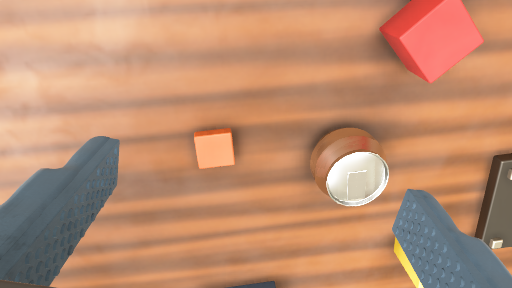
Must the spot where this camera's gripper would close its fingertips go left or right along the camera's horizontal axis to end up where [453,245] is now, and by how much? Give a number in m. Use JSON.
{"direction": "right", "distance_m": 0.058}

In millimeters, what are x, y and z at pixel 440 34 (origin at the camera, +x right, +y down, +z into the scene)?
(117, -69, 245)

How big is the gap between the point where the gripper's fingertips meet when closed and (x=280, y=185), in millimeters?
174

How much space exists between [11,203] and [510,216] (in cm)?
39.2

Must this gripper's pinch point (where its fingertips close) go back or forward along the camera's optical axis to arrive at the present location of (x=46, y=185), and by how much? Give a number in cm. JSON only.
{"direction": "back", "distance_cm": 4.6}

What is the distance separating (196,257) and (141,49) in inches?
7.43

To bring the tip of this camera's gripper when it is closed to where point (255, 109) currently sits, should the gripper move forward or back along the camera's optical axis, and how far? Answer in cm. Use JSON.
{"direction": "forward", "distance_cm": 13.9}

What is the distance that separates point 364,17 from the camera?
26.9 cm

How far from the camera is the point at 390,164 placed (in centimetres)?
32.7

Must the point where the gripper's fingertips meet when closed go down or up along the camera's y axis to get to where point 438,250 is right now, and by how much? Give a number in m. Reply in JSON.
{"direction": "down", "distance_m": 0.018}

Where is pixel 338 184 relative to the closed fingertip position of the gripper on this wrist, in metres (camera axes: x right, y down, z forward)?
(0.057, 0.013, 0.131)

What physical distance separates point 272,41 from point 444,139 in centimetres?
16.8

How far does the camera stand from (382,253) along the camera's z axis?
37.3 cm

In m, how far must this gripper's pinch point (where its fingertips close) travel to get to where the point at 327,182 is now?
0.14

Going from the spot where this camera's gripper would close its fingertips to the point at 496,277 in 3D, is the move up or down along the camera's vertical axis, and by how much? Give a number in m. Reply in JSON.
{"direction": "down", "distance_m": 0.020}

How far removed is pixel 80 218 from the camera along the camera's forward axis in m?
0.12

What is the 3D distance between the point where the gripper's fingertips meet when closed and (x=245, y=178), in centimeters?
16.6

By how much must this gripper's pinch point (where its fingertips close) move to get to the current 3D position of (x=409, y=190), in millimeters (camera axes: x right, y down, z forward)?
(57, 1, -2)

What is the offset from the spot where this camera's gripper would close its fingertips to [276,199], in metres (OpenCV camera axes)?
(0.015, 0.031, 0.179)

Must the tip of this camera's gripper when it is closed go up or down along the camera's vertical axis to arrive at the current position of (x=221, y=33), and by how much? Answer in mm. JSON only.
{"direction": "up", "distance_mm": 91}
